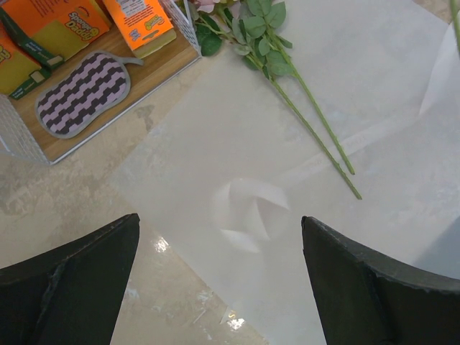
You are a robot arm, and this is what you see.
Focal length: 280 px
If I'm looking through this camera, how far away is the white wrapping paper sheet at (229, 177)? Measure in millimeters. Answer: 435 millimeters
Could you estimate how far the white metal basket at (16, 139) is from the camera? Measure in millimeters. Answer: 402 millimeters
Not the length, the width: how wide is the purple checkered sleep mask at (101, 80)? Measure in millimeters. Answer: 79 millimeters
